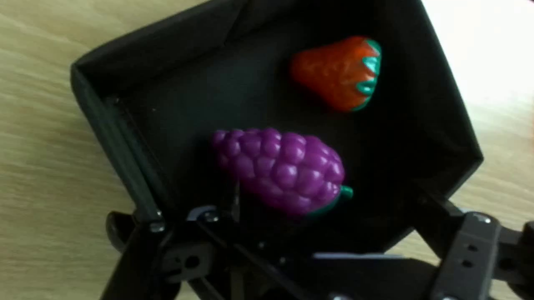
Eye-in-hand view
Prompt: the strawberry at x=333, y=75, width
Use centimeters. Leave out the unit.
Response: 4.6

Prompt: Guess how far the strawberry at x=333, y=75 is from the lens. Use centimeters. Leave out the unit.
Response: 18.6

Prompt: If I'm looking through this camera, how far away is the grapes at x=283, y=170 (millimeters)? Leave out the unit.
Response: 157

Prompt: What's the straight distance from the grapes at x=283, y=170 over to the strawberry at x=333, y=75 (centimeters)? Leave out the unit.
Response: 7.1

